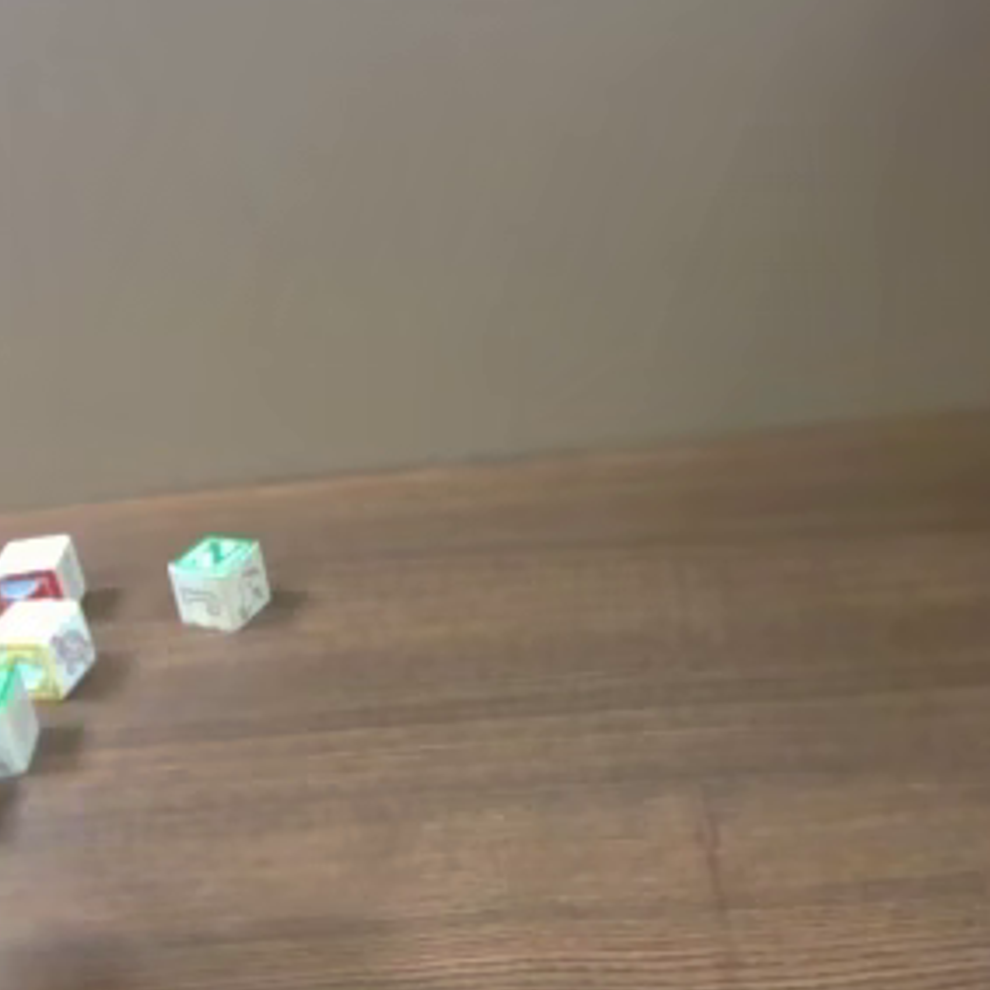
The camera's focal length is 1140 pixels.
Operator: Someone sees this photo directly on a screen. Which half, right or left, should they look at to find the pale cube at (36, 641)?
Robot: Left
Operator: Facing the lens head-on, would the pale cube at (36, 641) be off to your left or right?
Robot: Right
